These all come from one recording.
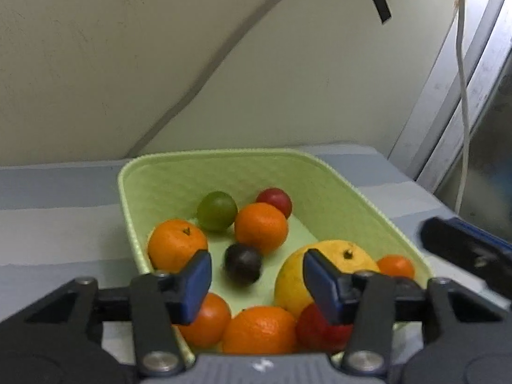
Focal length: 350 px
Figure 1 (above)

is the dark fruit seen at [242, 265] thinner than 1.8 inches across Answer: Yes
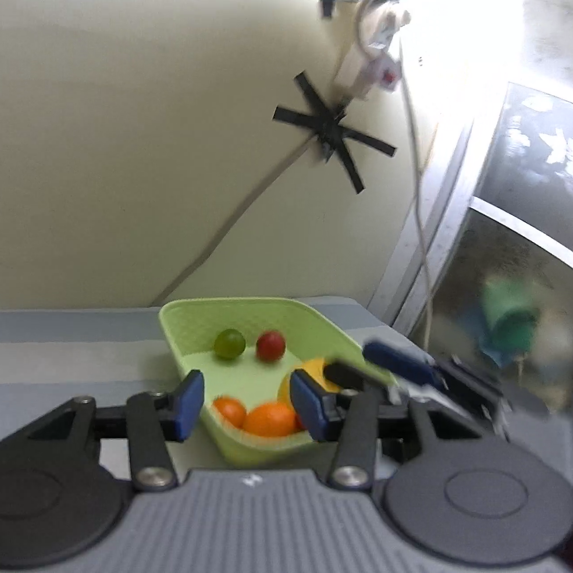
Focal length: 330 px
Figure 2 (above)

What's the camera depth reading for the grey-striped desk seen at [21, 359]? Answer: About 9.3 inches
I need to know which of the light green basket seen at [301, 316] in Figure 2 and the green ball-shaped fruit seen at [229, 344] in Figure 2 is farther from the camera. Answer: The light green basket
